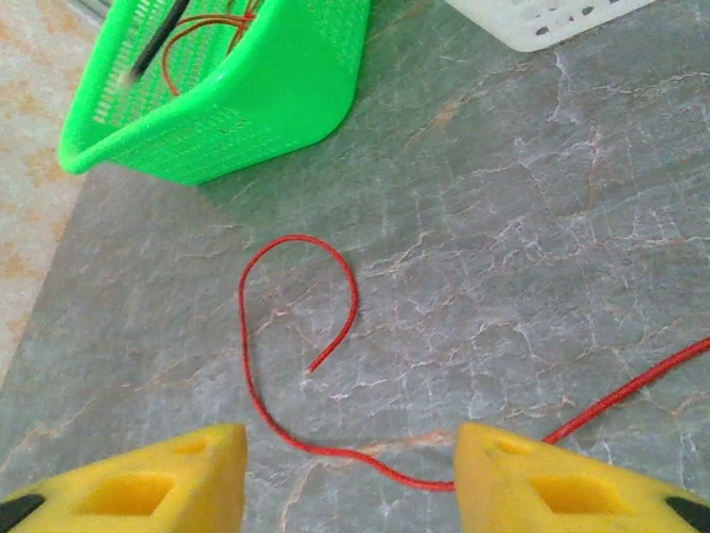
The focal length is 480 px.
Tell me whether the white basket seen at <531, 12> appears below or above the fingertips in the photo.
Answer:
above
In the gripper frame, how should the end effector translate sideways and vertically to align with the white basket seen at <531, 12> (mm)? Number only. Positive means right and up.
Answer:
(76, 81)
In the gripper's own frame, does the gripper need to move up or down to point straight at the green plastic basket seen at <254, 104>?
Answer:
up
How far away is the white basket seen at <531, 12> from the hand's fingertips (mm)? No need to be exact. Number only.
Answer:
194
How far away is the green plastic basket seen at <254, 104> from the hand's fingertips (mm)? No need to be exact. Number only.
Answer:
220
